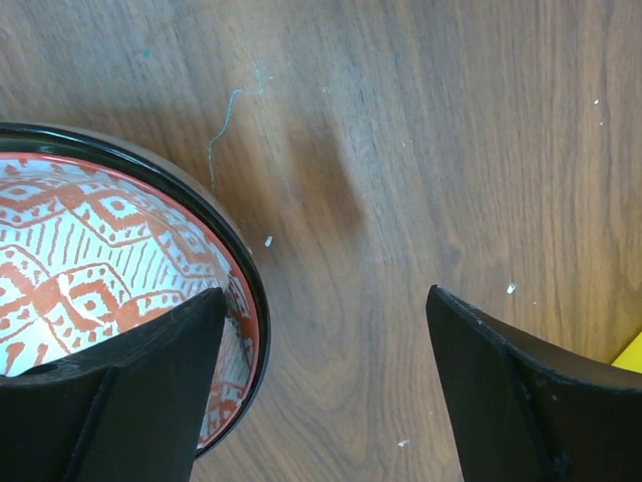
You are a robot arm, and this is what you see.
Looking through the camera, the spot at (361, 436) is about 9.7 inches away.
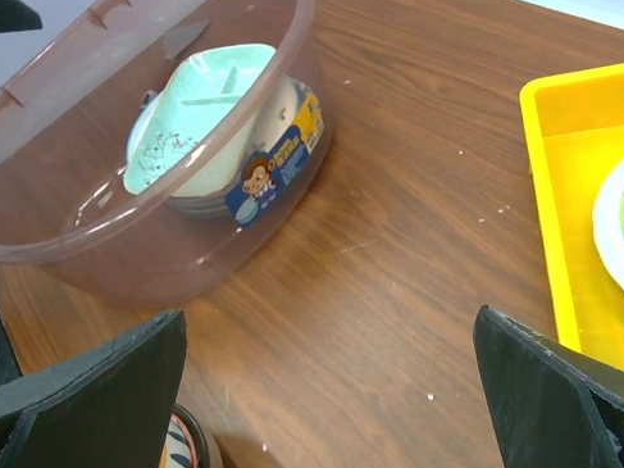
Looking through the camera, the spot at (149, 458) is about 4.7 inches away.
